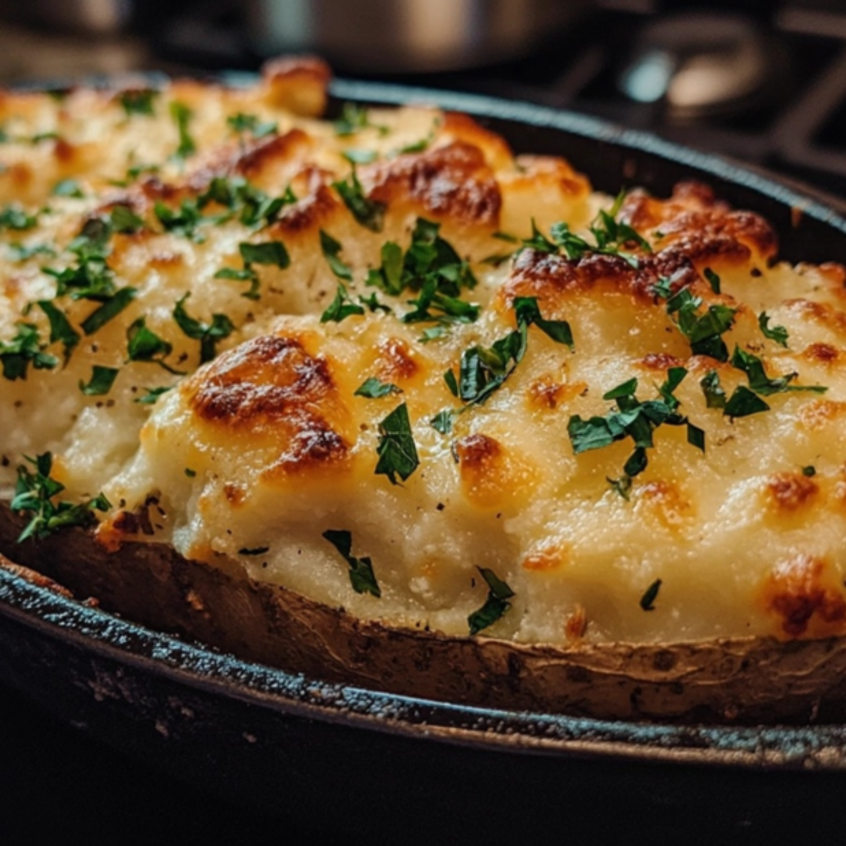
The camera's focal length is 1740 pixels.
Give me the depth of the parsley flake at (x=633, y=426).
Approximately 18 centimetres.
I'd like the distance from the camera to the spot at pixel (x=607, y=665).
Approximately 17 centimetres.
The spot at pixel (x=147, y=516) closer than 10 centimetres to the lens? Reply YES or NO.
NO.
